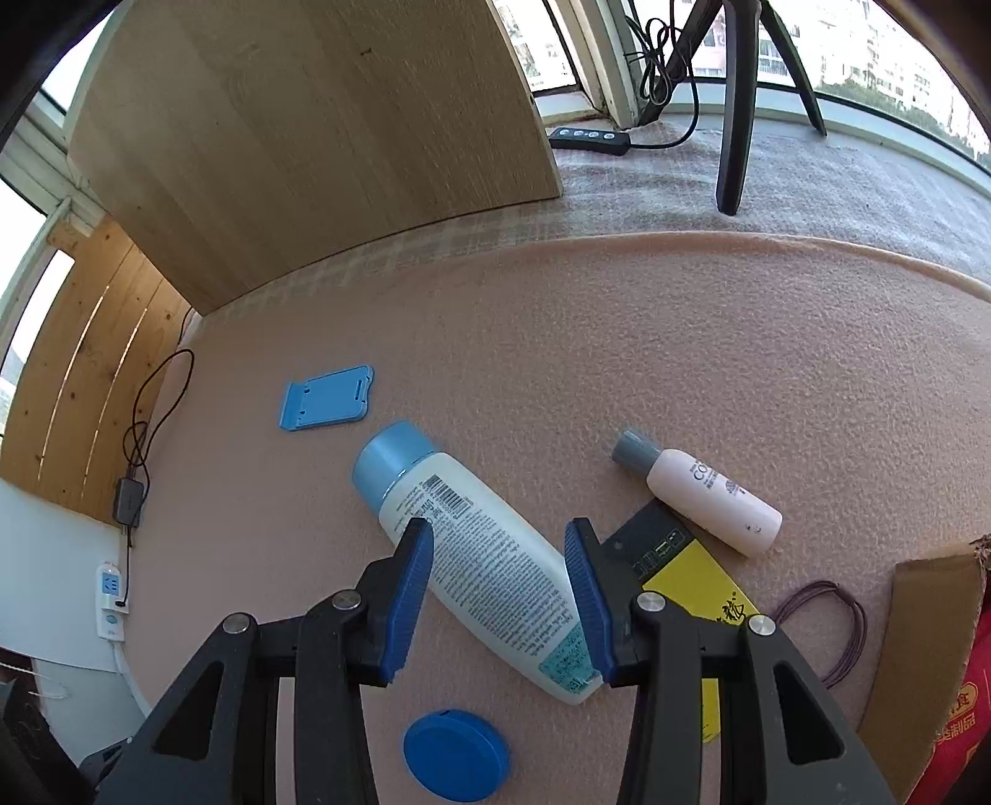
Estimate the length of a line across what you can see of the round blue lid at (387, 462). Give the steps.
True size ≈ 4.1 cm
Opposite edges: (359, 492), (419, 430)
Apparent size = √((419 − 359)² + (492 − 430)²) = 86 px
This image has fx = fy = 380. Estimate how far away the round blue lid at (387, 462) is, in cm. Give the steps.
Depth = focal length × true size / apparent size = 380 × 4.1 / 86 = 18.1 cm
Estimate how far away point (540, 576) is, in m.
0.129
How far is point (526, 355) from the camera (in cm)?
18.9
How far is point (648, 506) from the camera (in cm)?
14.2
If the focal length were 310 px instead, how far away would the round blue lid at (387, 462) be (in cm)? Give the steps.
Depth = focal length × true size / apparent size = 310 × 4.1 / 86 = 14.8 cm
